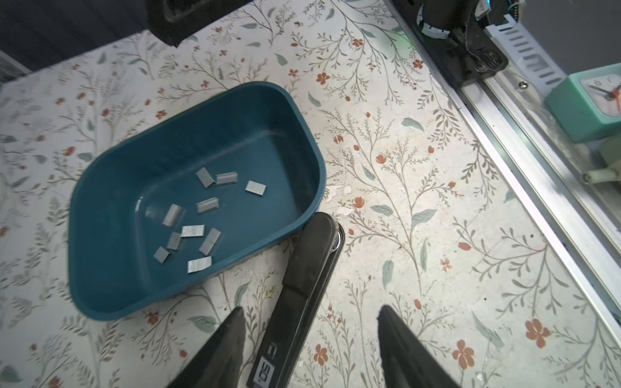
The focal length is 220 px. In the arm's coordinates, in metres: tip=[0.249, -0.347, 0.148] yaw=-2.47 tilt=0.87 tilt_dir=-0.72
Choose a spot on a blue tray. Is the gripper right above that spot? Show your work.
Blue tray: at (244, 132)
Where the gripper would land: (337, 302)
Gap right in the image ≈ -0.107 m
Gap up in the image ≈ 0.188 m
Image right, in the arm's axes = (cos(yaw), sin(yaw)) = (cos(-2.47), sin(-2.47)) = (-0.783, -0.622)
Image up, in the arm's axes = (-sin(yaw), cos(yaw)) = (0.622, -0.783)
Move = gap right × image right + gap up × image up = -0.107 × (-0.783, -0.622) + 0.188 × (0.622, -0.783) = (0.201, -0.081) m
New position = tip + move = (0.249, -0.347) + (0.201, -0.081) = (0.450, -0.428) m
Distance to move = √(0.201² + (-0.081)²) = 0.217 m
Lined up (within 0.02 m)? 0.217 ≥ 0.02, so no
